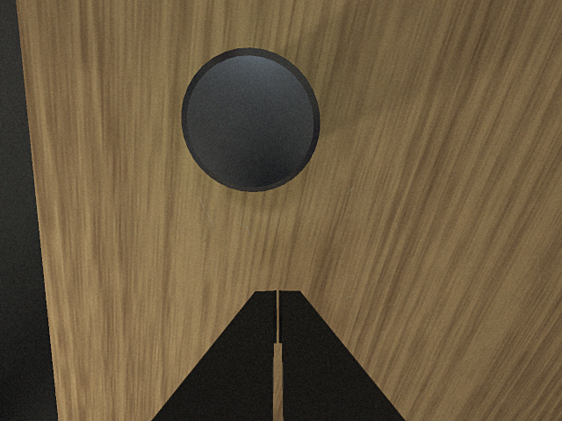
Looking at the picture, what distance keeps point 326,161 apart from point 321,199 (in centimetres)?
3.7

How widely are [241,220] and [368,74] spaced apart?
0.567 feet

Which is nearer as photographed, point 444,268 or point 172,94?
point 172,94

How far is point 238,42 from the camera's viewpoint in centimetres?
23.5

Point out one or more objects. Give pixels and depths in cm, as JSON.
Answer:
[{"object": "can", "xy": [250, 119], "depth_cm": 15.1}]

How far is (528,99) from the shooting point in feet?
0.835

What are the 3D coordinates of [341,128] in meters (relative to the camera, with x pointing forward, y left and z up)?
(0.260, -0.054, 0.073)

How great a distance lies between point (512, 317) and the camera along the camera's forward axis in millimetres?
337

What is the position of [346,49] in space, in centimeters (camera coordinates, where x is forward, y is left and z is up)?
(23.8, -5.3, 13.2)

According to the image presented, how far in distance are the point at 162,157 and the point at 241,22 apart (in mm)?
132

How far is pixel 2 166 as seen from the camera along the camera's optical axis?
1182mm

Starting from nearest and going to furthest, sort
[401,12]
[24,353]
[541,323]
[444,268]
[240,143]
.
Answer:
[240,143], [401,12], [444,268], [541,323], [24,353]

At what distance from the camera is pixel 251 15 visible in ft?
0.749

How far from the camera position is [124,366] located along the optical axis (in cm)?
35.2

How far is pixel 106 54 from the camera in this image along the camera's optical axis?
0.774ft

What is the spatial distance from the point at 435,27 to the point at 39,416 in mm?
2491

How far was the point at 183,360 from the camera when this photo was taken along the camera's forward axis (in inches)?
13.80

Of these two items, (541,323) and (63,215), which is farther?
(541,323)
